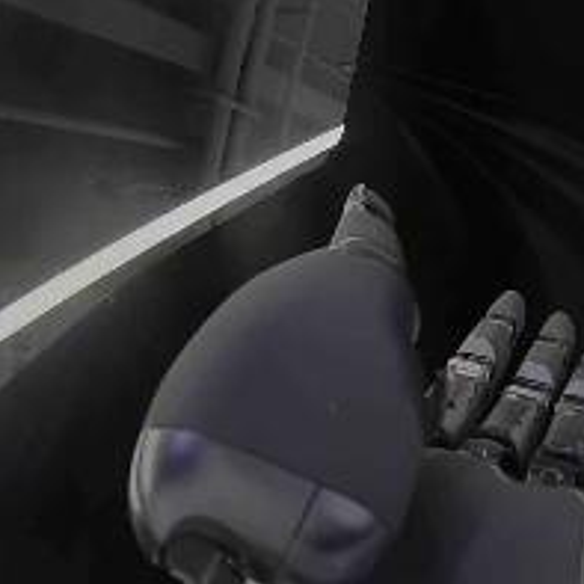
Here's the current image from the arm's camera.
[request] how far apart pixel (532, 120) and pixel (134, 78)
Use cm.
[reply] roughly 199.3 cm
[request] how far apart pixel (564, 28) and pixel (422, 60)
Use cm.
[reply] roughly 51.0 cm
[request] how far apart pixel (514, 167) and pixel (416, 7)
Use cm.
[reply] roughly 62.2 cm
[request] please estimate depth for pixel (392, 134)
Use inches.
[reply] Looks like 52.1 in.
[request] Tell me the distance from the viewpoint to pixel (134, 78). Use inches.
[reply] Estimated at 80.5 in.
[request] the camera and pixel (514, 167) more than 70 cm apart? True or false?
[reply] True
